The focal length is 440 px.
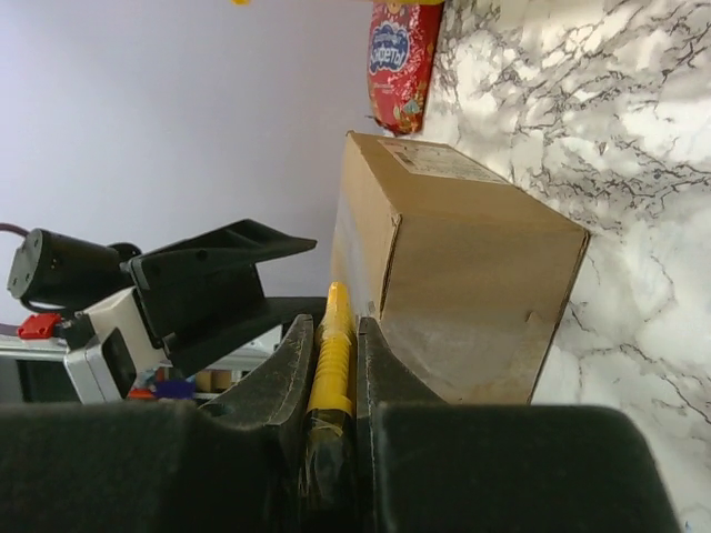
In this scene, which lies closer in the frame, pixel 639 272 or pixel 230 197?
pixel 639 272

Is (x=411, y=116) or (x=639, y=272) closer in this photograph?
(x=639, y=272)

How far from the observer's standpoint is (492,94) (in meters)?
0.354

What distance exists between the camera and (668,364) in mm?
173

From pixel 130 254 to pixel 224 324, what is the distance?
148 millimetres

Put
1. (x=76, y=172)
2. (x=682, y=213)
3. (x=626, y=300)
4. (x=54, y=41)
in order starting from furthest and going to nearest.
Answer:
1. (x=76, y=172)
2. (x=54, y=41)
3. (x=626, y=300)
4. (x=682, y=213)

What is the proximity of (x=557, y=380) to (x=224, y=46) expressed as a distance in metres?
0.749

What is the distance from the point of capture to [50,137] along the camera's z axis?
766 millimetres

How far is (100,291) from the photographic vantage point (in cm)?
34.6

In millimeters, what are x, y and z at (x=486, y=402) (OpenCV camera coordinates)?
(77, 80, 261)

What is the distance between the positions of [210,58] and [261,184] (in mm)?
234

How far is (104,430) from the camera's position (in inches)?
1.33

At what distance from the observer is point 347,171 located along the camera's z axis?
0.411 metres

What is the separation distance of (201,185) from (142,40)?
0.257 meters

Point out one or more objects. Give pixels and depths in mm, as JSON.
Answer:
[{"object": "box", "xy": [466, 267], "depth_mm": 220}]

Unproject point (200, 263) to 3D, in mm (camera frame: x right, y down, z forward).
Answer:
(-113, -4, 312)

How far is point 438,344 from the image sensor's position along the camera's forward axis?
0.239 m

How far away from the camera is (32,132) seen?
2.489ft
